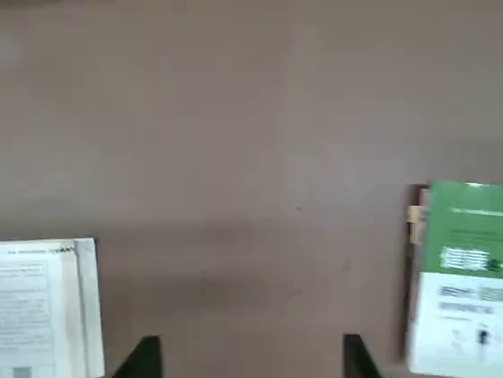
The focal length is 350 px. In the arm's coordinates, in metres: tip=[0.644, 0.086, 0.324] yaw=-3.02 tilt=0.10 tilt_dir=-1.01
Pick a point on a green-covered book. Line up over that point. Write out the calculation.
Green-covered book: at (485, 289)
Going straight down, the gripper lands at: (279, 253)
Offset right in the image ≈ 0.251 m
Offset up in the image ≈ -0.039 m
Image right, in the arm's axes = (cos(yaw), sin(yaw)) = (cos(-3.02), sin(-3.02)) = (-0.993, -0.121)
Image up, in the arm's axes = (-sin(yaw), cos(yaw)) = (0.121, -0.993)
Move = offset right · image right + offset up · image up = 0.251 · (-0.993, -0.121) + (-0.039) · (0.121, -0.993) = (-0.254, 0.008) m
New position = tip + move = (0.644, 0.086) + (-0.254, 0.008) = (0.390, 0.094) m
Length of the move = √((-0.254)² + 0.008²) = 0.254 m
Lined up to begin with (within 0.02 m)? 0.254 ≥ 0.02, so no
